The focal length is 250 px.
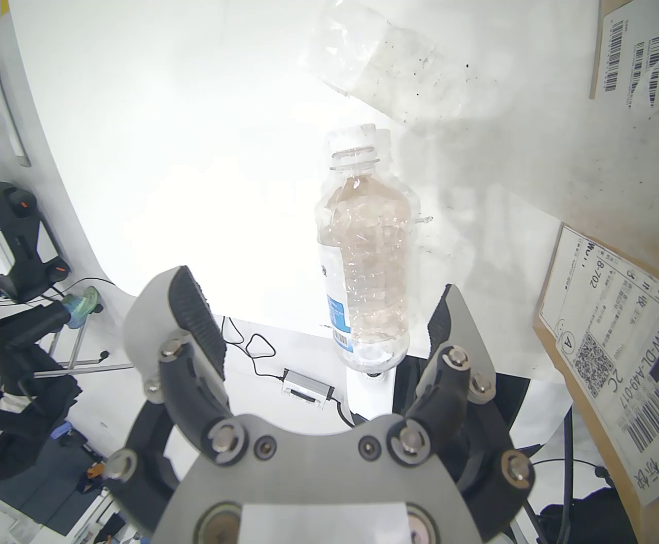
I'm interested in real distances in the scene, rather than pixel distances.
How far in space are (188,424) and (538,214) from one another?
233 millimetres

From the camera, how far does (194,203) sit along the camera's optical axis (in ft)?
0.816

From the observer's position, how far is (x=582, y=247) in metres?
0.150

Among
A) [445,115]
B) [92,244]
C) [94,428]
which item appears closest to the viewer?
[445,115]

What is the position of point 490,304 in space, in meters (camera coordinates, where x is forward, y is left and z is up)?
(0.210, -0.149, -0.026)

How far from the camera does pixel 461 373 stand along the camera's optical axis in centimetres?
8.0

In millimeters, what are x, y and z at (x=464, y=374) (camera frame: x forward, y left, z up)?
(80, -48, -33)

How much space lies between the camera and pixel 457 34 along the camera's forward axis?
134 millimetres

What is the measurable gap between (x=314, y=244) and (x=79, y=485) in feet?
17.214

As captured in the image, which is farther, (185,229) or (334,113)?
(185,229)

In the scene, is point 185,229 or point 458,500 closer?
point 458,500

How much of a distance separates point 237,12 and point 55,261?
215.4 cm

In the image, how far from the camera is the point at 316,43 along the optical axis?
15.6cm

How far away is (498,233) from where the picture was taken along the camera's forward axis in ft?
0.598

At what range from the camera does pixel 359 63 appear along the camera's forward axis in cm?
15.6

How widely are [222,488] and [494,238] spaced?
21.8 centimetres

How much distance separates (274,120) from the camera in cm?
18.9

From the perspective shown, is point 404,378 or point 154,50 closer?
point 154,50

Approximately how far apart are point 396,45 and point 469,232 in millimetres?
137

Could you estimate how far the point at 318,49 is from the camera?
15.8 centimetres

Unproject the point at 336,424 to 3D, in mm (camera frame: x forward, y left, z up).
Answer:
(1423, -95, -881)

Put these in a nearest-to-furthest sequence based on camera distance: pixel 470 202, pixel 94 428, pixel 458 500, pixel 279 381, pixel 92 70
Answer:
pixel 458 500
pixel 470 202
pixel 92 70
pixel 279 381
pixel 94 428

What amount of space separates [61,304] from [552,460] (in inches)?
109.94
